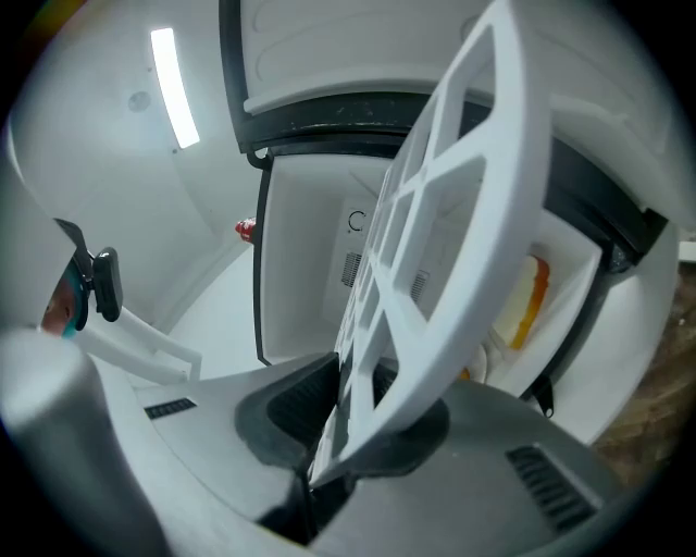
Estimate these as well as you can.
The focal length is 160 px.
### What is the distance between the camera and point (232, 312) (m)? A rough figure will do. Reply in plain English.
The range from the camera to point (232, 312) is 0.96 m.

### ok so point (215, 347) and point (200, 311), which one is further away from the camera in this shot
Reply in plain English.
Of point (215, 347) and point (200, 311), the one sitting further away is point (200, 311).

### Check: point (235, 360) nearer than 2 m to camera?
yep

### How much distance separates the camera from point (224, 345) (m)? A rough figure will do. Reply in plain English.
The camera is separated from point (224, 345) by 0.81 m.

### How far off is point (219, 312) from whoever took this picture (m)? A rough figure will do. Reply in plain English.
The camera depth at point (219, 312) is 0.97 m.

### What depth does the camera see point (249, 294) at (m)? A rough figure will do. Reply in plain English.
By my estimate, point (249, 294) is 1.05 m from the camera.

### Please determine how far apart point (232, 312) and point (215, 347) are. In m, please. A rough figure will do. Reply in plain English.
Measured point to point, point (232, 312) and point (215, 347) are 0.25 m apart.

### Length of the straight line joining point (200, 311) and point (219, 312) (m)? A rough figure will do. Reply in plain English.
From point (200, 311) to point (219, 312) it is 0.21 m.

